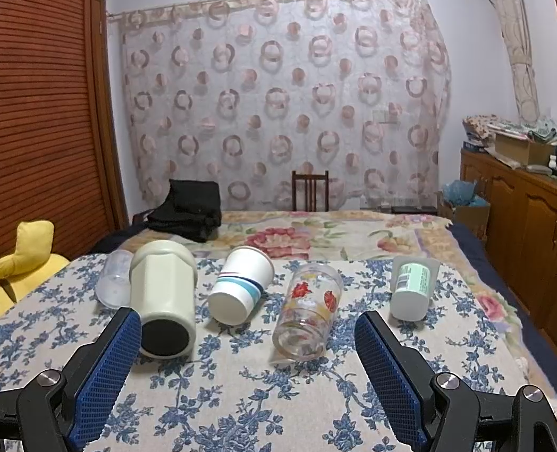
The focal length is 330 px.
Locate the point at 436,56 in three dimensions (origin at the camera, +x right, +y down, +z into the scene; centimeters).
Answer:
(107.8, -112.0, 179.1)

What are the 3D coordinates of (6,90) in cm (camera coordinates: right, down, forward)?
(-85.8, -44.3, 70.5)

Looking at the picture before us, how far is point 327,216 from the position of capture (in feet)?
4.958

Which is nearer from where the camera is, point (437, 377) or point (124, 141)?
point (437, 377)

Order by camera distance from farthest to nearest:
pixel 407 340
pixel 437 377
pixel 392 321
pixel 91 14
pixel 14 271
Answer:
1. pixel 91 14
2. pixel 14 271
3. pixel 392 321
4. pixel 407 340
5. pixel 437 377

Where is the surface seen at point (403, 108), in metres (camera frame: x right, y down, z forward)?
(0.832, -0.761, 1.941)

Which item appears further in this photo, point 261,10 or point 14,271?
point 261,10

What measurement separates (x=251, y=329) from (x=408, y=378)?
0.305m

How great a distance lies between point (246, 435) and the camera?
0.228 meters

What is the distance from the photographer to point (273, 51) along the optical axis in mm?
1926

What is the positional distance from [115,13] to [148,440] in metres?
2.694

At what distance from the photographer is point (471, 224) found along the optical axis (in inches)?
65.45

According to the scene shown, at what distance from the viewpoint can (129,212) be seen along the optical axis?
7.701 ft

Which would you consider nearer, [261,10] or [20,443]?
[20,443]

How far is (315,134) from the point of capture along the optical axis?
2.093 metres

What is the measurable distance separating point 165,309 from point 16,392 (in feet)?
0.800

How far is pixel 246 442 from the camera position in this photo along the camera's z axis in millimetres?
221

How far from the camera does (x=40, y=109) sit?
2.899 ft

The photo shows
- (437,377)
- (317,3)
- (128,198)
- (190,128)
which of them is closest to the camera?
(437,377)

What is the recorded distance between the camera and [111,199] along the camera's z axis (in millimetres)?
1384

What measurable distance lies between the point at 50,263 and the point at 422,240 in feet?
4.114

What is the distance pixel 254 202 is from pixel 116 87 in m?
1.348

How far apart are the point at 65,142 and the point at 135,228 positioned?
487 mm
